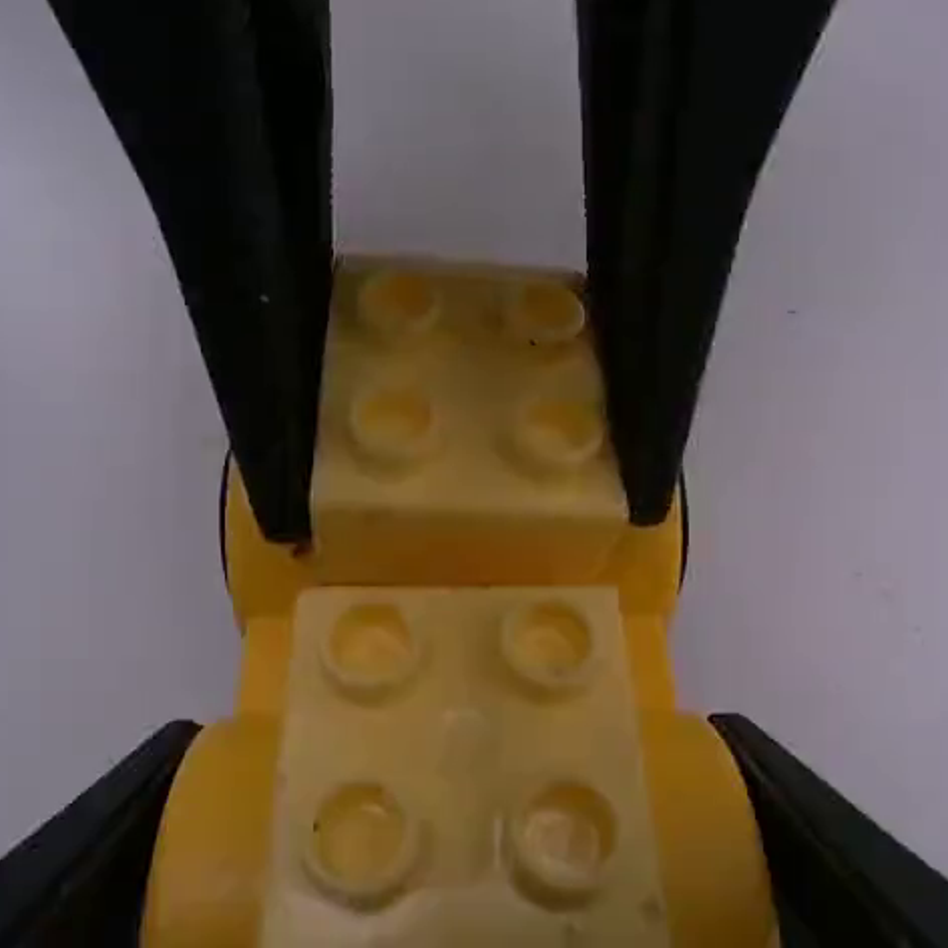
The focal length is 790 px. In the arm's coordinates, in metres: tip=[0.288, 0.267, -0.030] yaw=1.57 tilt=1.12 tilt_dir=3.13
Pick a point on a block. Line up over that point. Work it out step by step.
Block: pixel (464, 806)
Going straight down, the gripper lands at: (466, 764)
Error right in the picture ≈ -0.001 m
Error up in the picture ≈ -0.013 m
Picture right, in the arm's axes = (cos(yaw), sin(yaw)) = (cos(1.57), sin(1.57)) = (0.001, 1.000)
Picture up, in the arm's axes = (-sin(yaw), cos(yaw)) = (-1.000, 0.001)
Move = error right × picture right + error up × picture up = -0.001 × (0.001, 1.000) + (-0.013) × (-1.000, 0.001) = (0.013, -0.001) m
Target = tip + move = (0.288, 0.267) + (0.013, -0.001) = (0.301, 0.266) m
Length of the move = √(0.013² + (-0.001)²) = 0.013 m
Lined up already (within 0.02 m)? 0.013 < 0.02, so yes
